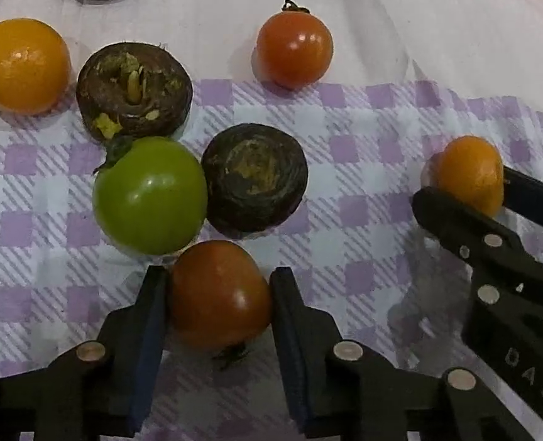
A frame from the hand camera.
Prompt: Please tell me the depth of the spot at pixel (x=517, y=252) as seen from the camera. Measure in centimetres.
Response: 11 cm

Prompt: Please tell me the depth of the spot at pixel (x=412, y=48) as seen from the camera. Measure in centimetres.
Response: 19 cm

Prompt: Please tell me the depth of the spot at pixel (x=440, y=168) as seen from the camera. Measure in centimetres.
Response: 16 cm

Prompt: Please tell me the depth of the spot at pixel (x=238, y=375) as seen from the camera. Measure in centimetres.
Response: 13 cm

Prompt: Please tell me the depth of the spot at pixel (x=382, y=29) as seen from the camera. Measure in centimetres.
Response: 17 cm

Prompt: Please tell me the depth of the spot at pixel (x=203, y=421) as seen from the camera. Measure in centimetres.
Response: 12 cm

